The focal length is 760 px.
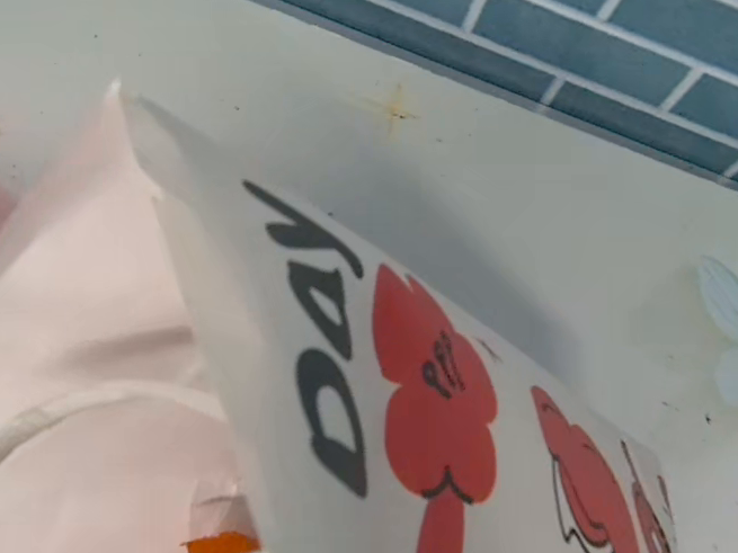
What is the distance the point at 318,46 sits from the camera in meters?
0.440

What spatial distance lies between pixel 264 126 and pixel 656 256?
0.740ft

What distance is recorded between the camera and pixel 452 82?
0.450 metres

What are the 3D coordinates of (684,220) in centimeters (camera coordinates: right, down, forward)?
(17.9, -2.7, 45.1)

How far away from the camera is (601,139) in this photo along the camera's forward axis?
1.566ft

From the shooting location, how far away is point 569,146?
1.479 ft

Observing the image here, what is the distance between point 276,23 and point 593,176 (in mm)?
195

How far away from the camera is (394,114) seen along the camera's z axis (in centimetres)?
43.3

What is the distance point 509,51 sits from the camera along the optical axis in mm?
457

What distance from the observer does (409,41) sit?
0.467 meters

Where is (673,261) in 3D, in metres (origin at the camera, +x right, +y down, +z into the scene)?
(0.169, -0.005, 0.438)

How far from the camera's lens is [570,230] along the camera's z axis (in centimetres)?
42.9

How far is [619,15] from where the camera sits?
0.422 metres

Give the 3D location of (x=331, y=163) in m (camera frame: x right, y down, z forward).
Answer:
(-0.020, -0.053, 0.411)
